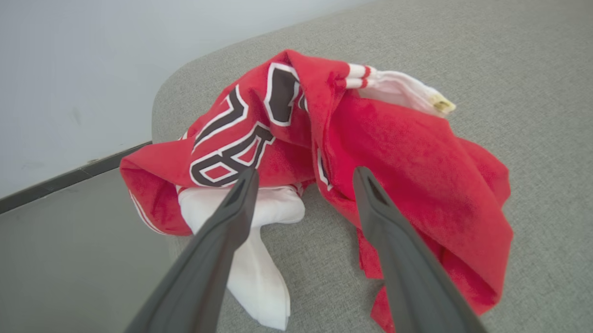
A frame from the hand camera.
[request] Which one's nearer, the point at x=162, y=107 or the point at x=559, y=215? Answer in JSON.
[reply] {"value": "point at x=559, y=215"}
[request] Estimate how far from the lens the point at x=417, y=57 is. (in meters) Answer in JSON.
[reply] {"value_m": 0.276}
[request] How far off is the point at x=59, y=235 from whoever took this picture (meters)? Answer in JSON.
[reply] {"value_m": 0.599}
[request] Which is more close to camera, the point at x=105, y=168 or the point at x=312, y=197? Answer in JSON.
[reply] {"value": "point at x=312, y=197"}
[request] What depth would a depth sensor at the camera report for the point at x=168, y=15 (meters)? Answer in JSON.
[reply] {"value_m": 0.433}
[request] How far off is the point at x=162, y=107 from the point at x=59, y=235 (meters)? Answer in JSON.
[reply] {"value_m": 0.612}
